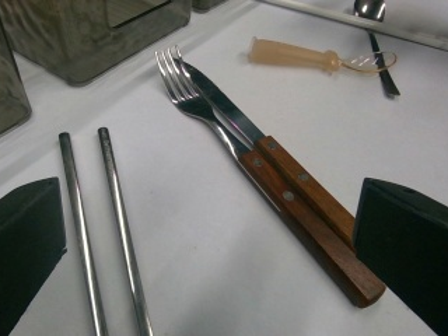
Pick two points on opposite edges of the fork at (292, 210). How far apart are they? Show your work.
Real size ~ 20.4 cm
Edges: (155, 52), (372, 302)
Size in pixels = sqrt((372 - 155)**2 + (302 - 52)**2) = 331 px
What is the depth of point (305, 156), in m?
0.20
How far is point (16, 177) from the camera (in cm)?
17.0
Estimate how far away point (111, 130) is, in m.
0.20
